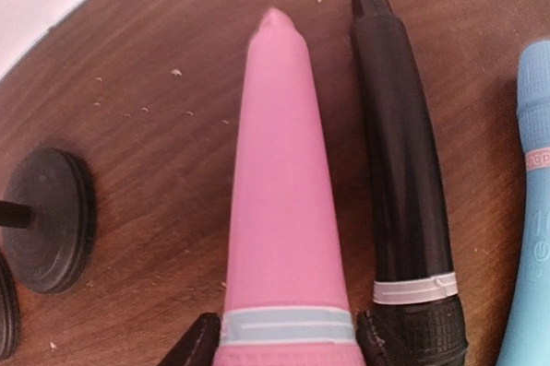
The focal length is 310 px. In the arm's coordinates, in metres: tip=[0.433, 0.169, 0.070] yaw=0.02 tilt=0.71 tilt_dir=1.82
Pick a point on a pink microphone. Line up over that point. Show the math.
Pink microphone: pixel (287, 333)
Spot straight below the gripper: (287, 327)
Error right in the image ~ 0.003 m
Error up in the image ~ 0.002 m
Image right, in the arm's axes = (cos(yaw), sin(yaw)) = (cos(0.02), sin(0.02)) = (1.000, 0.020)
Image up, in the arm's axes = (-sin(yaw), cos(yaw)) = (-0.020, 1.000)
Move = error right * image right + error up * image up = 0.003 * (1.000, 0.020) + 0.002 * (-0.020, 1.000) = (0.003, 0.002) m
Target = tip + move = (0.433, 0.169) + (0.003, 0.002) = (0.436, 0.171) m
Length of the move = sqrt(0.003**2 + 0.002**2) = 0.004 m
Lined up already (within 0.02 m)? 0.004 < 0.02, so yes
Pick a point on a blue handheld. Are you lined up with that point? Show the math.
Blue handheld: pixel (545, 252)
Spot straight below the gripper: (287, 327)
Error right in the image ~ 0.116 m
Error up in the image ~ 0.013 m
Image right, in the arm's axes = (cos(yaw), sin(yaw)) = (cos(0.02), sin(0.02)) = (1.000, 0.020)
Image up, in the arm's axes = (-sin(yaw), cos(yaw)) = (-0.020, 1.000)
Move = error right * image right + error up * image up = 0.116 * (1.000, 0.020) + 0.013 * (-0.020, 1.000) = (0.116, 0.015) m
Target = tip + move = (0.433, 0.169) + (0.116, 0.015) = (0.549, 0.184) m
Length of the move = sqrt(0.116**2 + 0.015**2) = 0.117 m
Lined up (within 0.02 m)? 0.117 >= 0.02, so no
